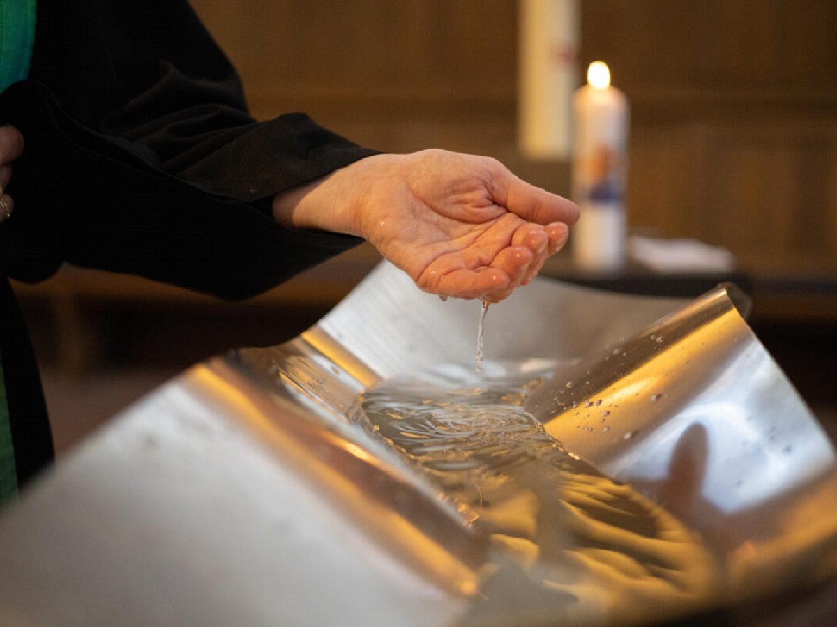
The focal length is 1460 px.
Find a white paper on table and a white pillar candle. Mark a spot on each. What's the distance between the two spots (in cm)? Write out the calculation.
White paper on table: at (679, 254), depth ≈ 182.5 cm
White pillar candle: at (600, 171), depth ≈ 170.3 cm
Offset across the image ≈ 14.7 cm
Depth offset = 182.5 − 170.3 = 12.2 cm
Distance = √(offset across the image² + depth offset²) = √(14.7² + 12.2²) = 19.1 cm
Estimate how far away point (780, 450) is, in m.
0.710
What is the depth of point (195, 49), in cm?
108.2
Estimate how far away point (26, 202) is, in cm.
97.5
